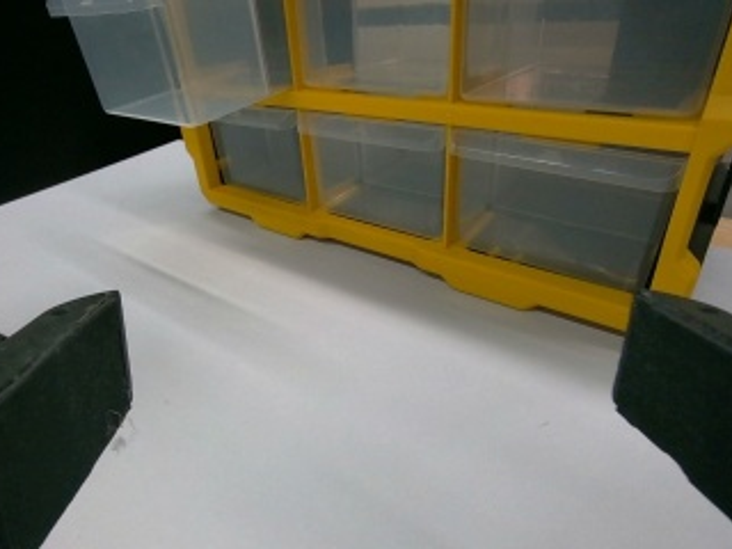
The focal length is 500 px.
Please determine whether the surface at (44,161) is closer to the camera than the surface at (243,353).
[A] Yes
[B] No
B

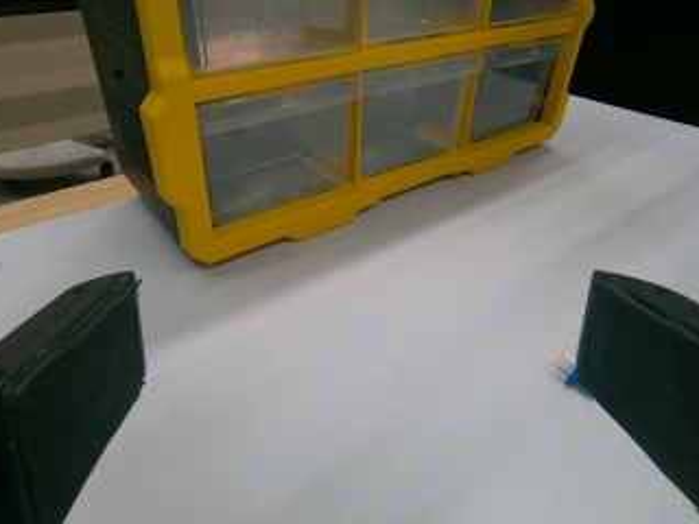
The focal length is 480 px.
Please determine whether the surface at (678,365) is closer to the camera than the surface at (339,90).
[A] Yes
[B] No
A

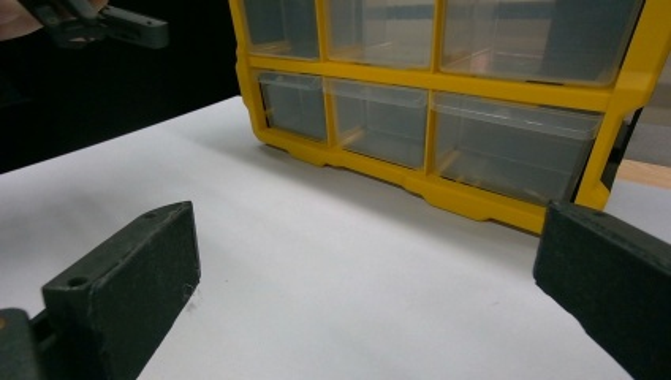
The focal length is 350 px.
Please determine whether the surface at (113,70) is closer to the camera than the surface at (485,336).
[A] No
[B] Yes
A

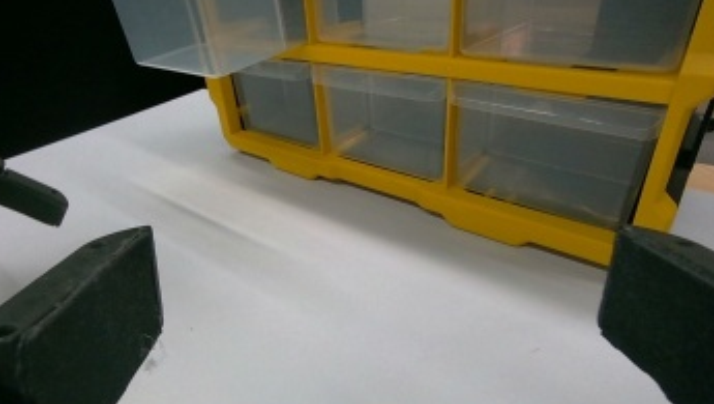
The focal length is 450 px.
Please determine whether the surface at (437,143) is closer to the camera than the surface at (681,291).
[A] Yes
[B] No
B

